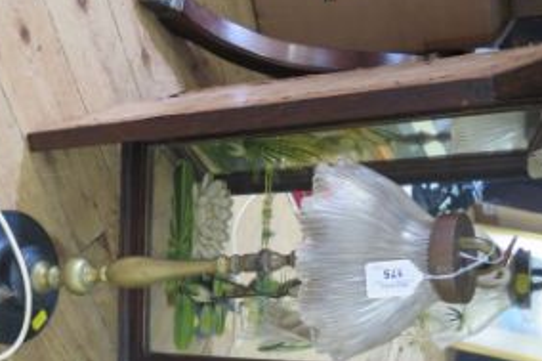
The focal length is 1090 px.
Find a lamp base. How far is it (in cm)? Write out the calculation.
Position in the image: (4, 272)
Endpoints: (4, 211), (6, 342)
Apparent size = sqrt((6 - 4)^2 + (342 - 211)^2) = 131 px
Actual size: about 14.8 cm
Distance = focal length * actual size / apparent size = 1090 * 14.8 / 131 = 123.1 cm
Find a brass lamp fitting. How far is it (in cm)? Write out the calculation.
Position in the image: (147, 270)
Endpoints: (31, 279), (294, 258)
Apparent size = sqrt((294 - 31)^2 + (279 - 258)^2) = 264 px
Actual size: about 30.1 cm
Distance = focal length * actual size / apparent size = 1090 * 30.1 / 264 = 124.3 cm
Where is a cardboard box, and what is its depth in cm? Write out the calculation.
Position in the image: (382, 10)
Endpoints: (254, 6), (508, 12)
Apparent size = sqrt((508 - 254)^2 + (12 - 6)^2) = 254 px
Actual size: about 39.4 cm
Distance = focal length * actual size / apparent size = 1090 * 39.4 / 254 = 169.1 cm
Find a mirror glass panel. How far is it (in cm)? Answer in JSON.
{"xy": [376, 245], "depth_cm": 113.8}
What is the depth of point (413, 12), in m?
1.682
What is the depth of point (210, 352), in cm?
130.2
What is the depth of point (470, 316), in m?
1.155
